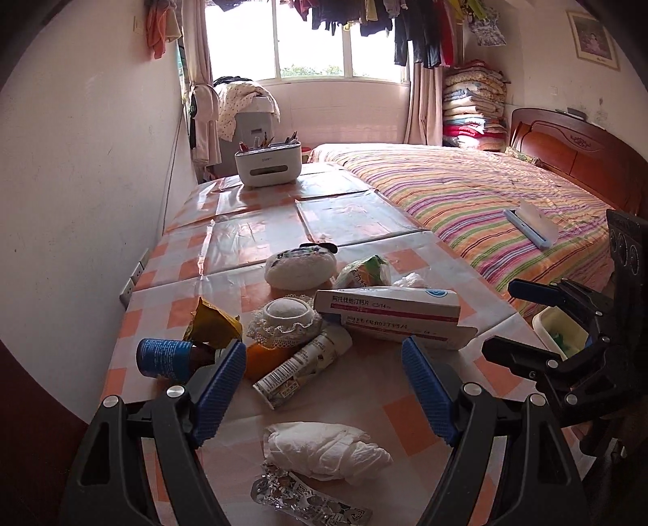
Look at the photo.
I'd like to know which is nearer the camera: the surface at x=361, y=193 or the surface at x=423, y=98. The surface at x=361, y=193 sits closer.
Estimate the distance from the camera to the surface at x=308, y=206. Looks like 57.2 cm.
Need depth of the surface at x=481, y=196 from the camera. Roughly 59.9 cm from the viewpoint.
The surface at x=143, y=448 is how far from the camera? Roughly 14.9 cm.
